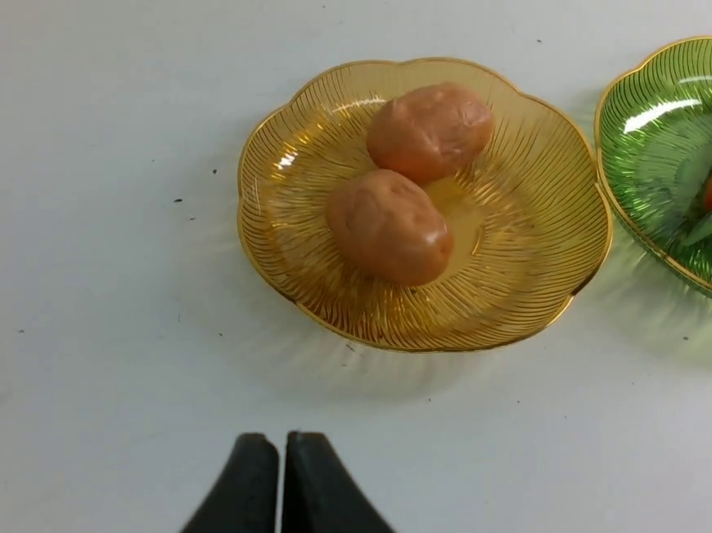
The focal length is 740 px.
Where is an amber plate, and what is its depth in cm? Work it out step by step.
Position in the image: (523, 311)
Endpoints: (237, 210), (605, 200)
Size in pixels = √((605 - 237)² + (210 - 200)²) = 368 px
Physical size ≈ 24.0 cm
Distance from the camera = focal length · physical size / size in pixels = 740 · 24.0 / 368 = 48.3 cm
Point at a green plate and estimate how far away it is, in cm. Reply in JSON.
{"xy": [646, 164], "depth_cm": 54.7}
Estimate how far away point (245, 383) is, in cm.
47.7
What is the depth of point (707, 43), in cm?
55.5
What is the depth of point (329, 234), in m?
0.519
